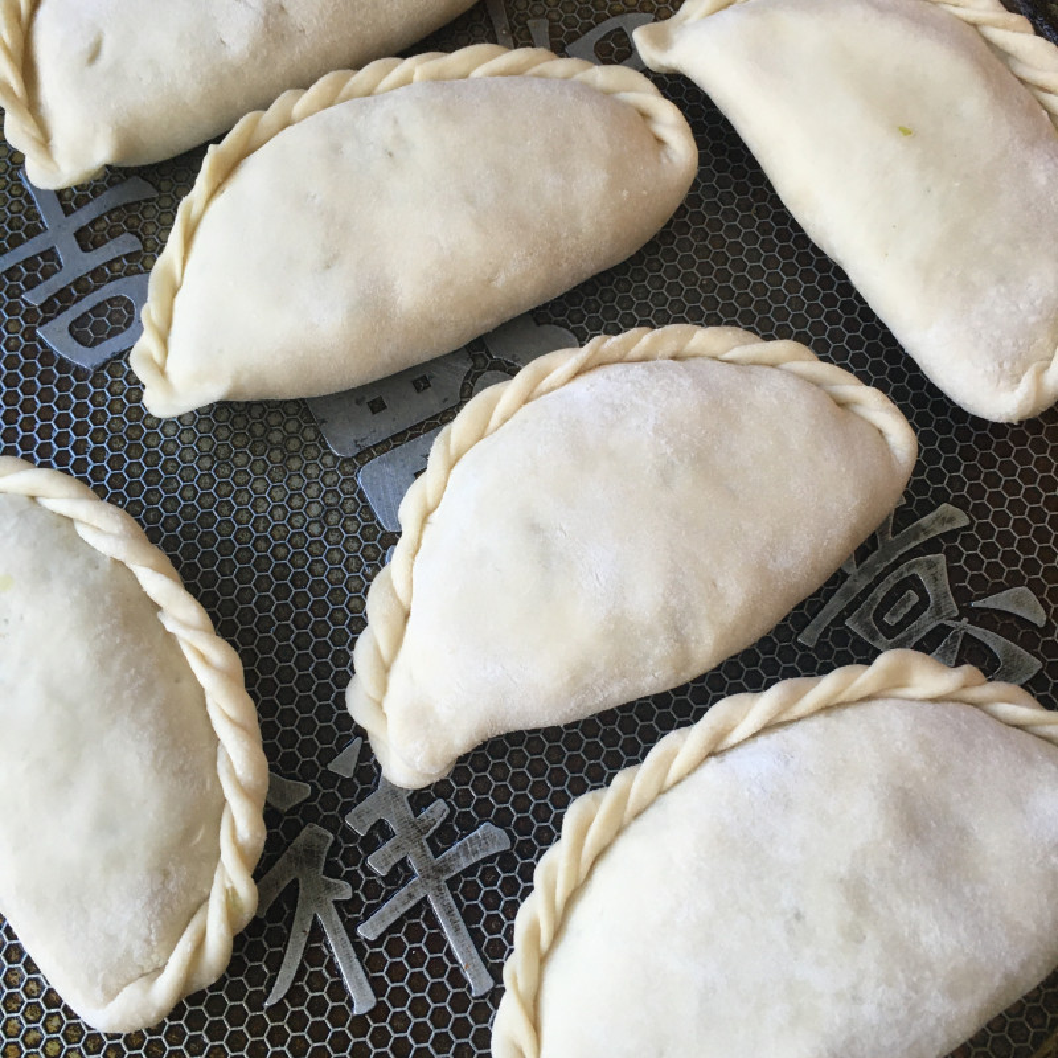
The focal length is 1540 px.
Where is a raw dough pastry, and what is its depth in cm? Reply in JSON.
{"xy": [402, 220], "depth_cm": 30.8}
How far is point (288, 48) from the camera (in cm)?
32.5
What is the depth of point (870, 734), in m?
0.289
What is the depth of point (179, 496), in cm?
32.0
